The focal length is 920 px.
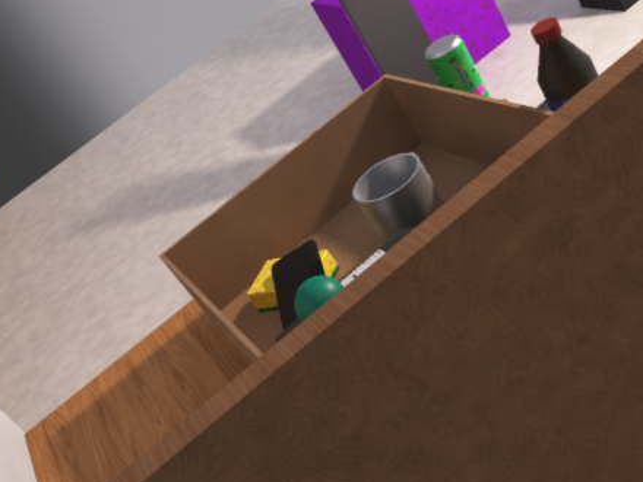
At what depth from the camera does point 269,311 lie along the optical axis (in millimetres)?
1190

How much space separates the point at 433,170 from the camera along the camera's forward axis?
4.096 ft

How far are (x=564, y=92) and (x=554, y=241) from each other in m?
0.498

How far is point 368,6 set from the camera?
9.488ft

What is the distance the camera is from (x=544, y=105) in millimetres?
1104

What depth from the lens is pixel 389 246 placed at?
100.7cm

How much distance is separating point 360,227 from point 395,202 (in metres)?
0.183

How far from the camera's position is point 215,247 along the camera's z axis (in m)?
1.234

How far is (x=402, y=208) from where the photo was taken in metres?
1.061

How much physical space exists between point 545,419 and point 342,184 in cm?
76.3

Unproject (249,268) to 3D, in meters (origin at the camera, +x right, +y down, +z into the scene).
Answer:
(-0.099, 0.037, 1.262)

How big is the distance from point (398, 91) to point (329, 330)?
835mm

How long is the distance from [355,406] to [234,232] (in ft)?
2.497

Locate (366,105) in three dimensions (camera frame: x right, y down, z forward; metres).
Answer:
(0.062, -0.187, 1.272)

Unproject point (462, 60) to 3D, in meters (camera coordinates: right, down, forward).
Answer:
(0.186, -0.238, 1.203)

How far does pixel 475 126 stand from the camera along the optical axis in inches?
44.53

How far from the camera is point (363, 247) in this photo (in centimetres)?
118.9
